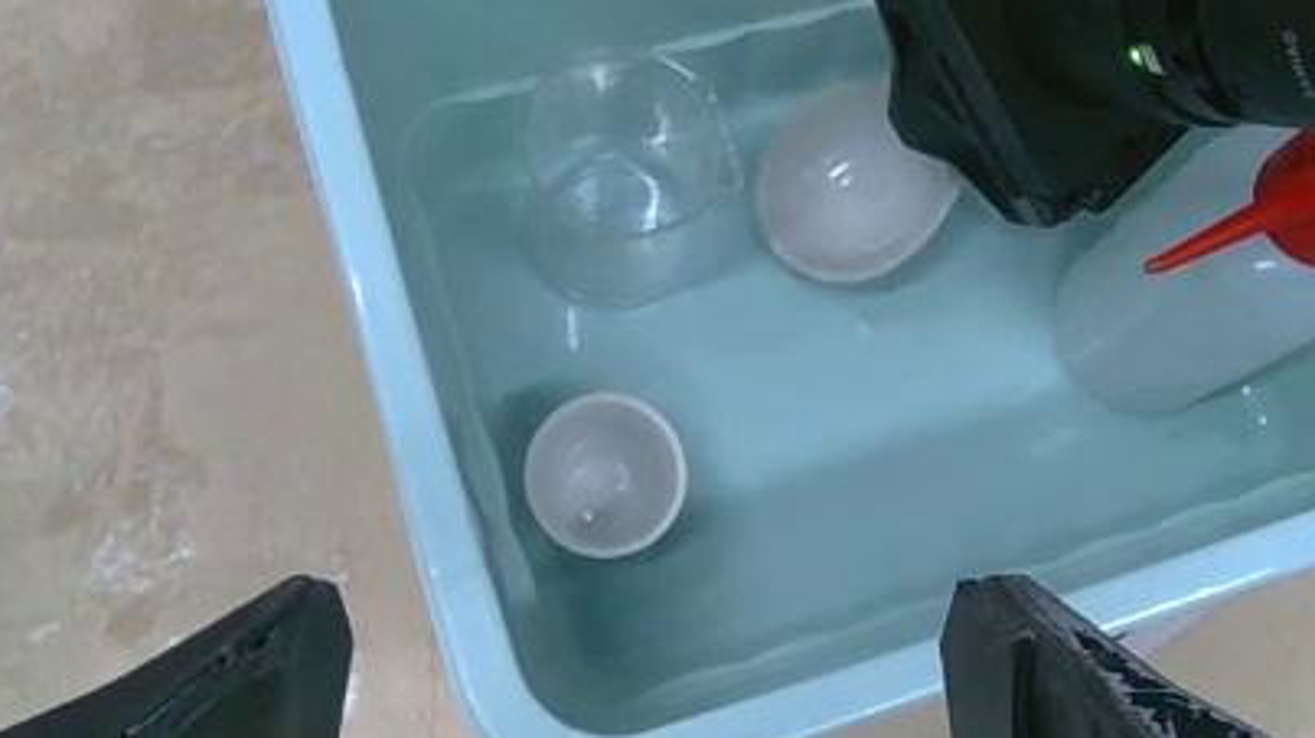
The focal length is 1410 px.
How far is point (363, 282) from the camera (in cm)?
28.4
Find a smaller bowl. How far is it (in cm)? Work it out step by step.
Location: (608, 465)
Endpoints: (523, 475), (686, 475)
Apparent span = 686 - 523 = 163 px
Physical span: about 4.5 cm
Distance from the camera = focal length * physical span / apparent span = 1410 * 4.5 / 163 = 38.9 cm
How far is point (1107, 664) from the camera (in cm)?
11.5
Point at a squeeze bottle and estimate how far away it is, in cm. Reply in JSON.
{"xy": [1241, 285], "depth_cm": 36.0}
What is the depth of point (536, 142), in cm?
42.2
